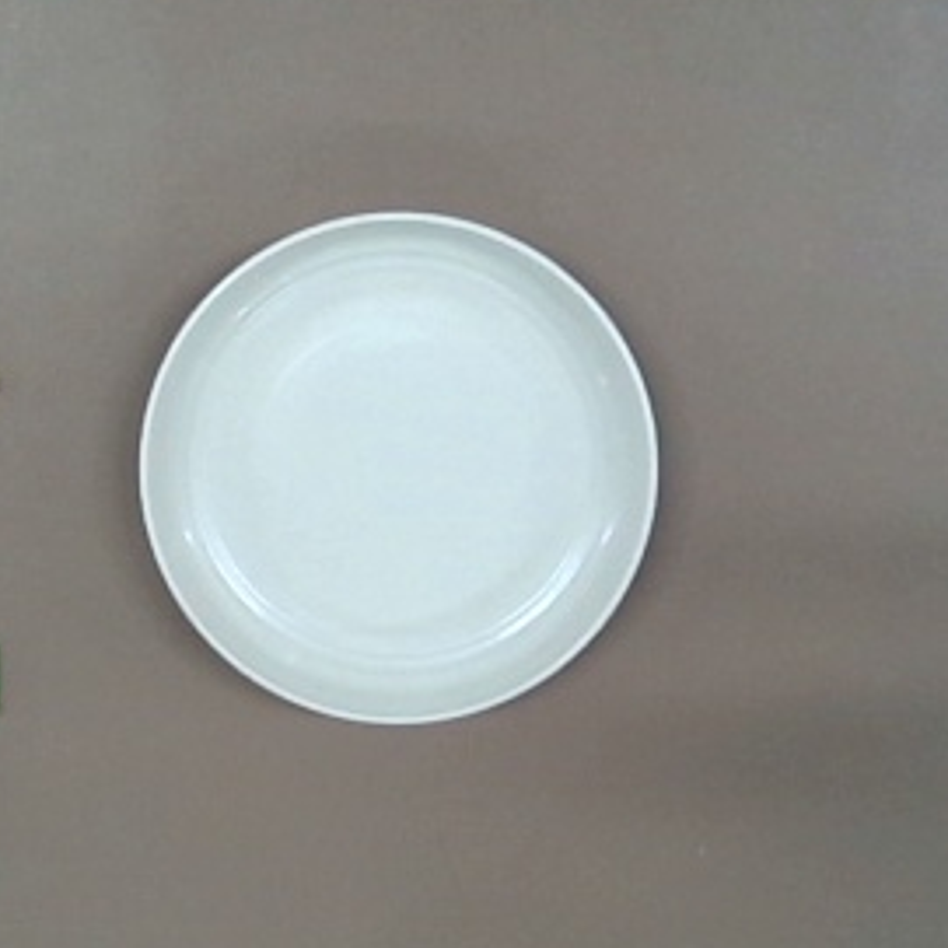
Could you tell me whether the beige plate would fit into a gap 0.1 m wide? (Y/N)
N.
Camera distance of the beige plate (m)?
0.538
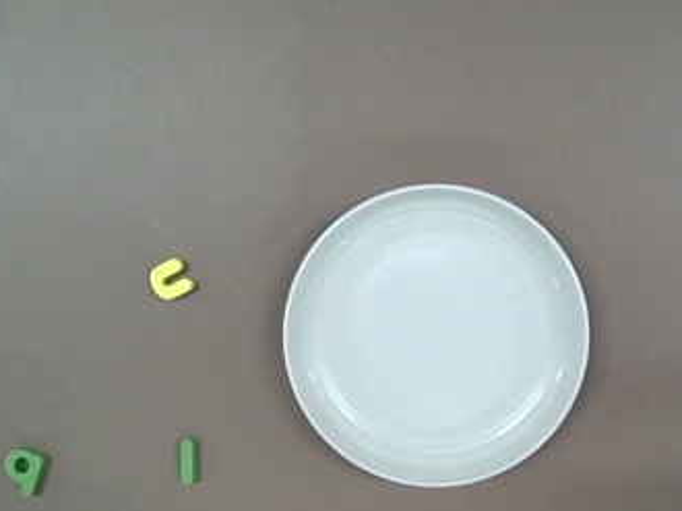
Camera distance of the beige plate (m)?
0.537
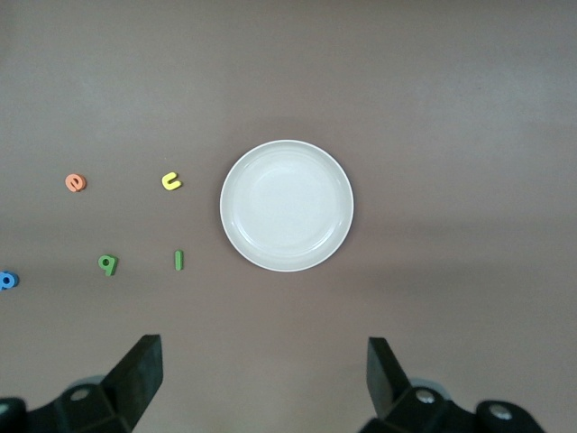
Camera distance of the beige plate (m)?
0.538
